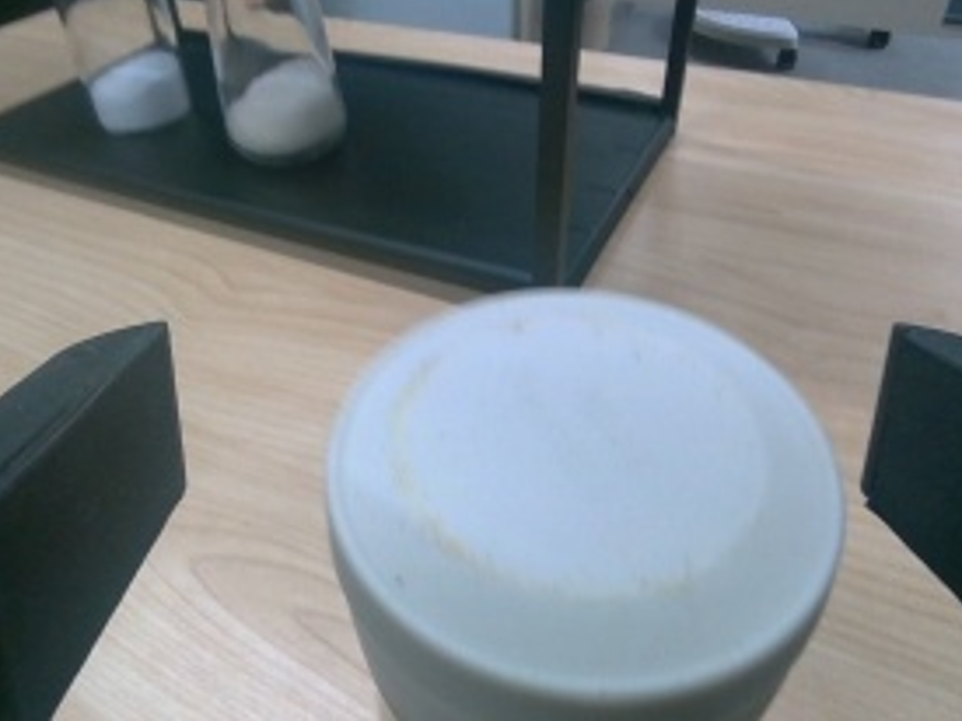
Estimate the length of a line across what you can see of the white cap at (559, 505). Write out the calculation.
Physical size ≈ 6.1 cm
Edge pixels: (327, 505), (841, 505)
Size in the image = 841 - 327 = 514 px
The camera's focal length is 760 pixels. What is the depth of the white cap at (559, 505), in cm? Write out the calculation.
Distance from the camera = focal length · physical size / size in the image = 760 · 6.1 / 514 = 9.0 cm
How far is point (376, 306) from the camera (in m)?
0.378
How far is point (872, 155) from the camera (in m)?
0.476
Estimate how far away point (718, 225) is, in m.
0.418
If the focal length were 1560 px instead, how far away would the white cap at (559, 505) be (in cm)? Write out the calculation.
Distance from the camera = focal length · physical size / size in the image = 1560 · 6.1 / 514 = 18.5 cm
